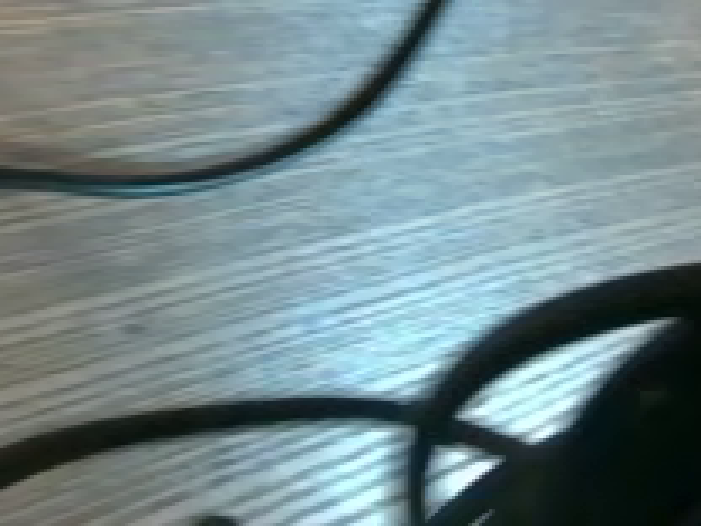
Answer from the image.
> How far into the scene is point column 301, row 295, counting from the camera? Measure in cm. Just the number.
22.3
> Assess if point column 200, row 133 is at a larger distance from the camera than point column 449, row 106. Return a boolean.
False
> Depth-wise, point column 348, row 372 or point column 32, row 426: which comes first?
point column 32, row 426
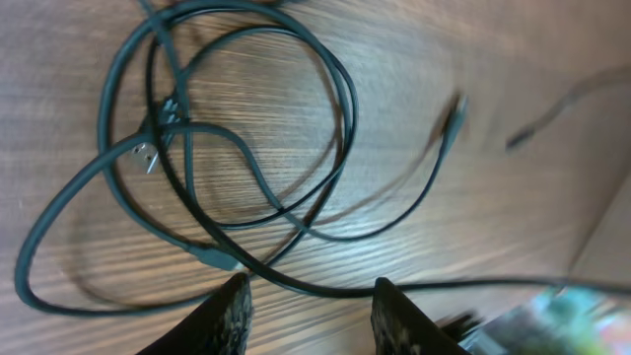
> How far into the scene is point column 478, row 234, counting from the camera? Measure in cm. Just the number.
37.3
> Assess if point column 219, row 103 is at a larger distance from the camera than point column 513, row 147. Return a boolean.
False
> Depth-wise, point column 477, row 283 or point column 247, row 53: which comes first?
point column 247, row 53
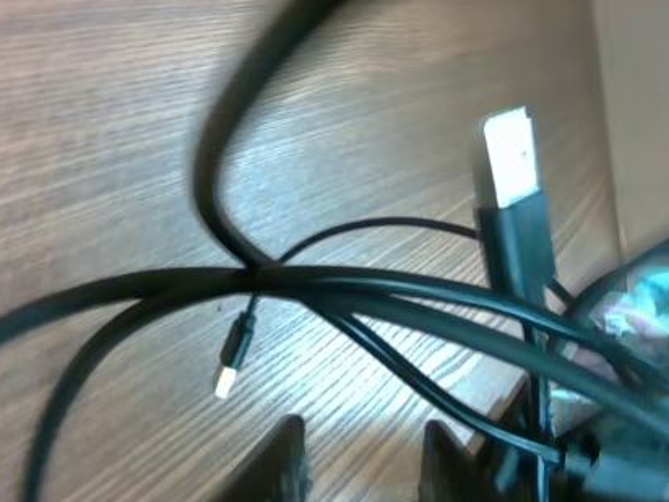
> How far into the scene is point column 588, row 220, counting from the camera? Measure in cm. Just the number.
70.2
> Assess if point column 218, row 361 is at a larger distance from the camera than point column 470, row 121. Return a boolean.
False
> Depth-wise, point column 284, row 348 or point column 424, row 49: which comes first?
point column 284, row 348
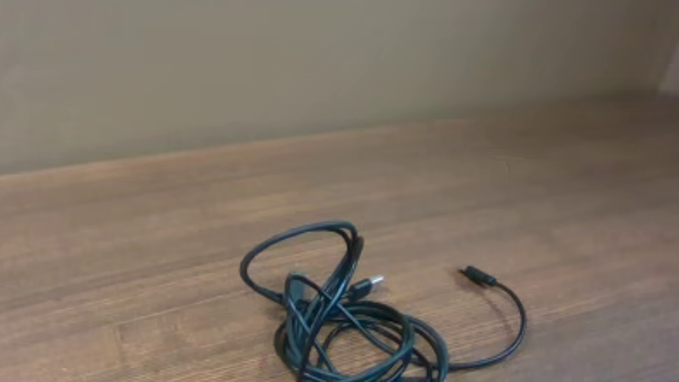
> How far into the scene is point column 187, row 89, counting from the camera? Measure in cm. Just the number.
62.4
> Assess if point column 50, row 156 is at a larger distance from the camera than point column 57, row 305. Return a boolean.
True
> Depth-wise, point column 201, row 248 or point column 234, row 203: which comes first?
point column 201, row 248
